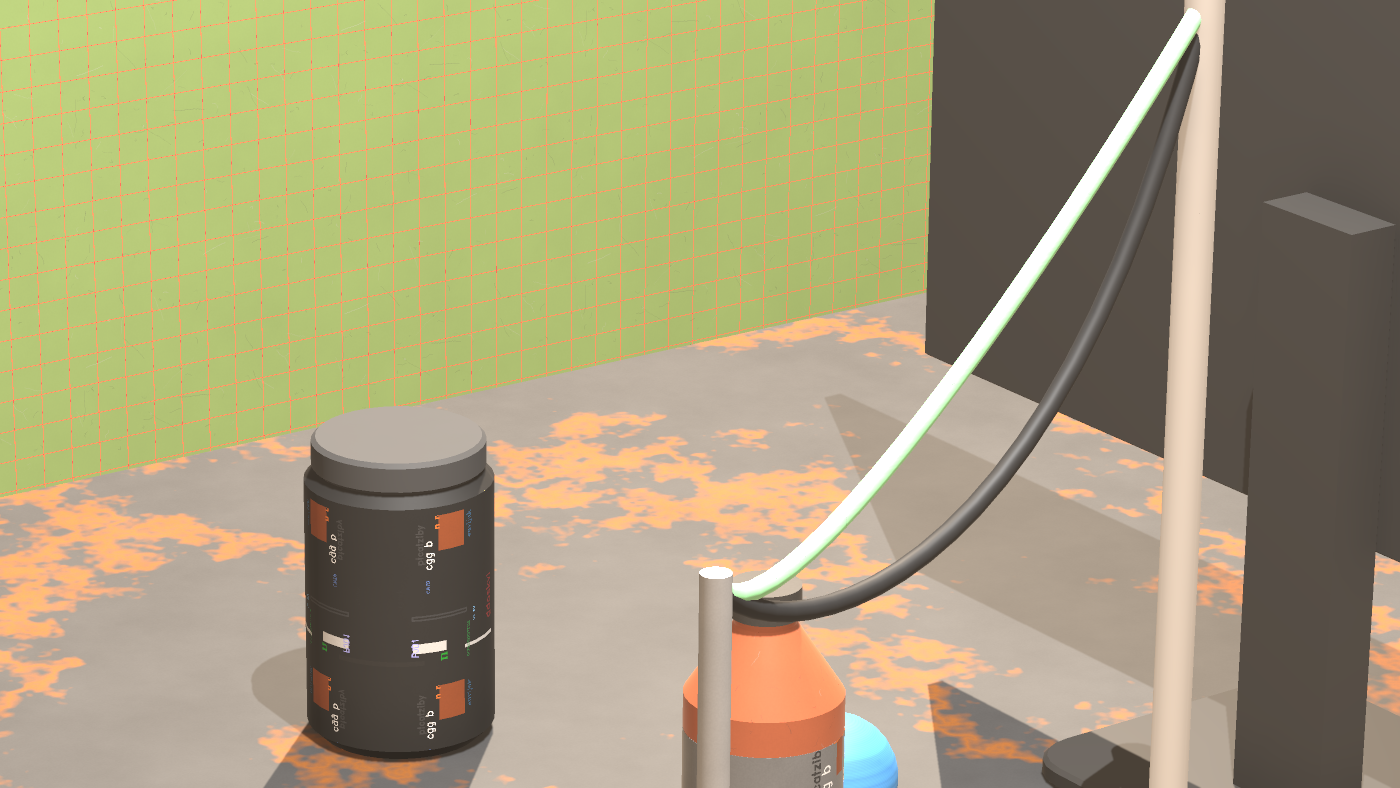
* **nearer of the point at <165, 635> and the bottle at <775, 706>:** the bottle at <775, 706>
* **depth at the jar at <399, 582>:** 2.24 m
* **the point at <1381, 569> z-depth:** 2.50 m
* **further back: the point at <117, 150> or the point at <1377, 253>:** the point at <117, 150>
